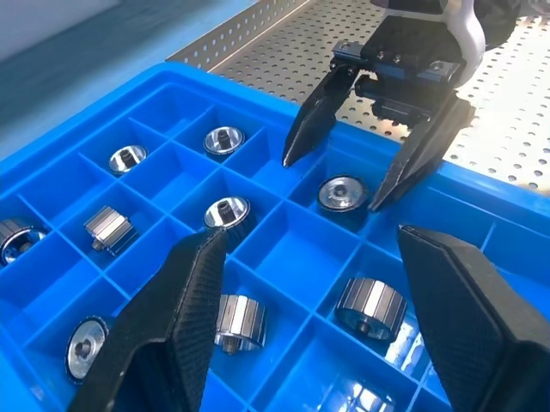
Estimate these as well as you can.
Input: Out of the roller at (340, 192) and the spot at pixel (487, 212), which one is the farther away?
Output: the roller at (340, 192)
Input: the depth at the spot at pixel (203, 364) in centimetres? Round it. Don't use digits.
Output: eight centimetres
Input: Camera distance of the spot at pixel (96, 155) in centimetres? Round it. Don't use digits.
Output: twenty-seven centimetres
